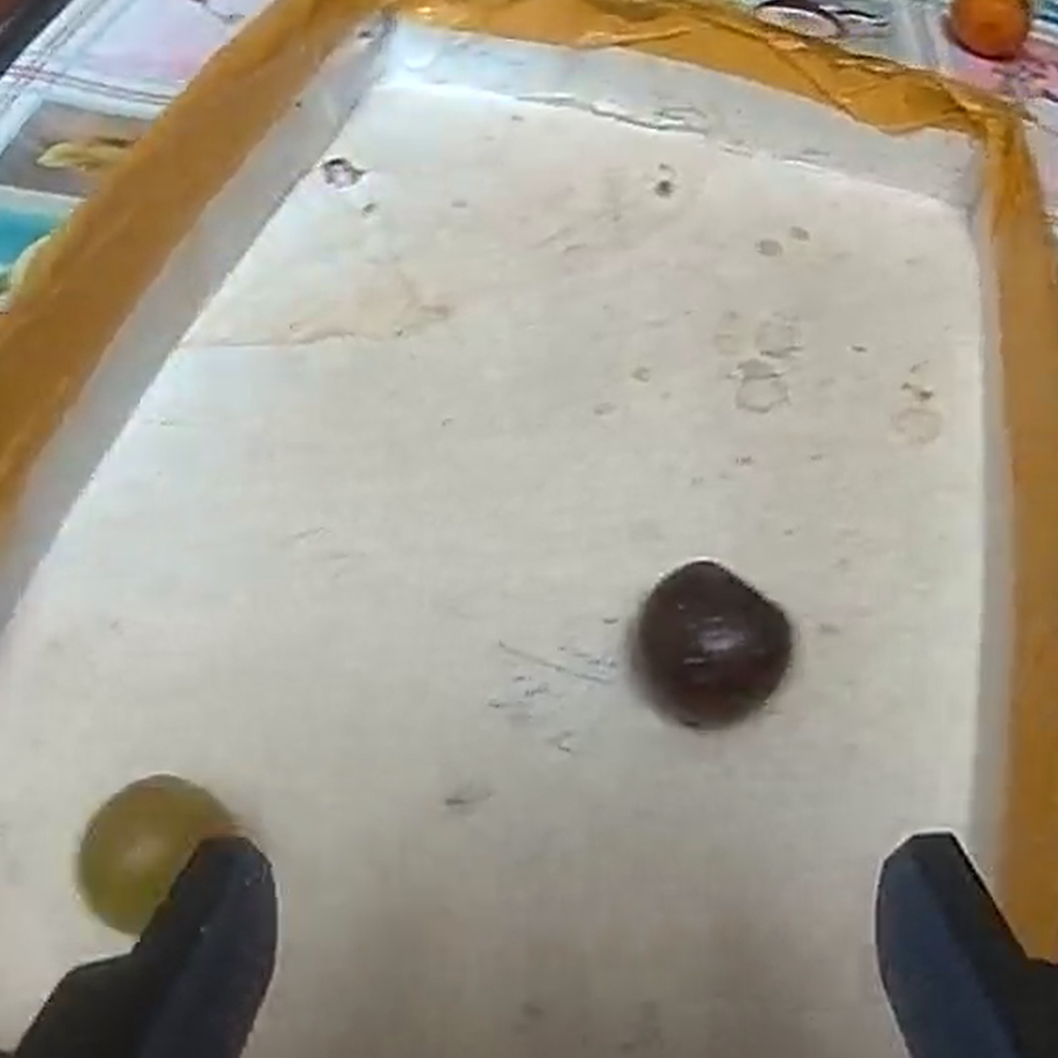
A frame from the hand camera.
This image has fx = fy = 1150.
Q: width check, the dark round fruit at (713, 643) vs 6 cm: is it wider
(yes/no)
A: No.
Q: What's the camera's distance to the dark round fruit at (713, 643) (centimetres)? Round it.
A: Roughly 19 cm from the viewpoint.
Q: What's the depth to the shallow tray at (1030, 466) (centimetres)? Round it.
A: It's roughly 21 cm from the lens.
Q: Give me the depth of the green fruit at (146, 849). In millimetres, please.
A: Maybe 157 mm.
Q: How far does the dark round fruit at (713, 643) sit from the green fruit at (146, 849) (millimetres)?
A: About 94 mm, straight-line.
